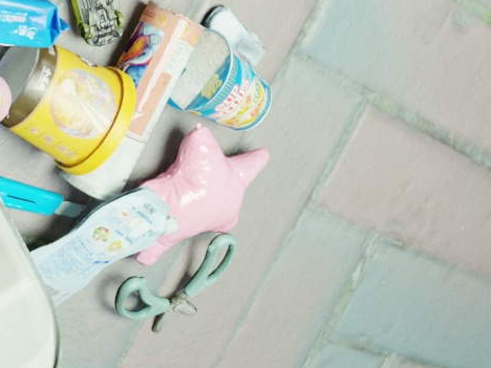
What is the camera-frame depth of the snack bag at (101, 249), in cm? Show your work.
Edge pixels: (42, 279), (164, 201)
Real size parallel to the image plane ≈ 15.8 cm
Size in pixels = √((164 - 42)² + (279 - 201)²) = 145 px
Focal length ≈ 960 px
Depth = focal length × real size / size in pixels = 960 × 15.8 / 145 = 104.6 cm
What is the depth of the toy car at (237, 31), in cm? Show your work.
Edge pixels: (208, 10), (262, 57)
Real size parallel to the image plane ≈ 8.3 cm
Size in pixels = √((262 - 208)² + (57 - 10)²) = 72 px
Depth = focal length × real size / size in pixels = 960 × 8.3 / 72 = 110.7 cm
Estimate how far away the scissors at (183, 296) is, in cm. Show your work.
Edge pixels: (114, 309), (236, 248)
Real size parallel to the image plane ≈ 16.4 cm
Size in pixels = √((236 - 114)² + (309 - 248)²) = 136 px
Depth = focal length × real size / size in pixels = 960 × 16.4 / 136 = 115.8 cm
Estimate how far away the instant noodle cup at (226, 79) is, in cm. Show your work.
Edge pixels: (184, 66), (270, 108)
Real size parallel to the image plane ≈ 10.7 cm
Size in pixels = √((270 - 184)² + (108 - 66)²) = 96 px
Depth = focal length × real size / size in pixels = 960 × 10.7 / 96 = 107.0 cm
